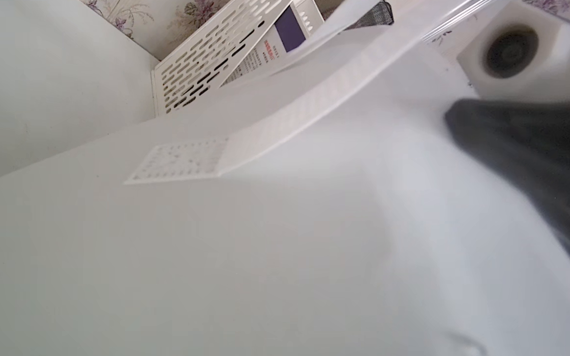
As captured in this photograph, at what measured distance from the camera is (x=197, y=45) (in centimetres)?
51.3

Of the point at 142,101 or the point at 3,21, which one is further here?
the point at 142,101

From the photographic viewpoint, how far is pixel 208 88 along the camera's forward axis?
473 mm

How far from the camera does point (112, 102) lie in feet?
1.37

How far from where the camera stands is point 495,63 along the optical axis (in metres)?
0.18

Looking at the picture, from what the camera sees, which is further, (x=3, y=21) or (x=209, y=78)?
(x=209, y=78)

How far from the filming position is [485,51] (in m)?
0.18

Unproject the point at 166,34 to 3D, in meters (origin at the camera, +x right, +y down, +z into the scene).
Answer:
(-0.231, -0.262, 0.608)

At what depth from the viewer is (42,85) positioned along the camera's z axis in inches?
12.49

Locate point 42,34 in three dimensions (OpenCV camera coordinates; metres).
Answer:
(-0.292, -0.164, 0.348)

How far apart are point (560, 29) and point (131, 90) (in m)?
0.47

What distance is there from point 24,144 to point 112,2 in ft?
1.15

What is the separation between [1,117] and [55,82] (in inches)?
3.77

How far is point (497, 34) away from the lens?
7.05 inches

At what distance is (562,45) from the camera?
161 mm

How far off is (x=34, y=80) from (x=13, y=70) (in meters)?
0.02

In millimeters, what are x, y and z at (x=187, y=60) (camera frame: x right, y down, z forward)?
(-159, -178, 513)

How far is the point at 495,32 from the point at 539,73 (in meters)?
0.03

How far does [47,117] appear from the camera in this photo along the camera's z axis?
30.6 centimetres

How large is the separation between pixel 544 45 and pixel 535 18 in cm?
1.2
